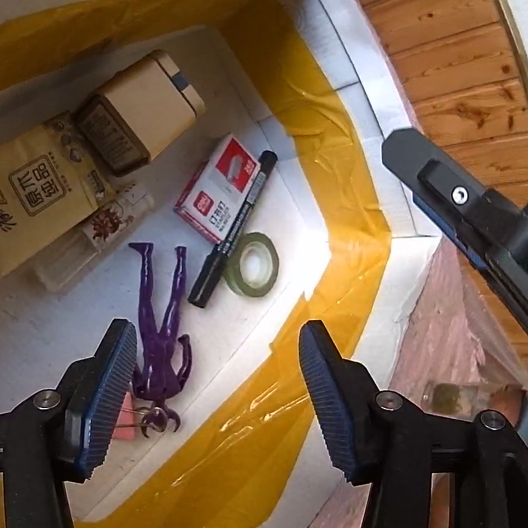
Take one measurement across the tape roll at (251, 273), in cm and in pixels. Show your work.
Physical size ≈ 4.8 cm
Edge pixels: (240, 294), (268, 237)
Size in pixels = √((268 − 240)² + (294 − 237)²) = 64 px
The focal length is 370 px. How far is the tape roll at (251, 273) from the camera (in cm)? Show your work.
Distance = focal length × physical size ÷ size in pixels = 370 × 4.8 ÷ 64 = 27.8 cm
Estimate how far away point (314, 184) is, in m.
0.293
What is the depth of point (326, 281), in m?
0.282
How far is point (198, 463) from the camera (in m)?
0.187
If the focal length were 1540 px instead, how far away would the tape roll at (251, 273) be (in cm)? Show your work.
Distance = focal length × physical size ÷ size in pixels = 1540 × 4.8 ÷ 64 = 115.5 cm
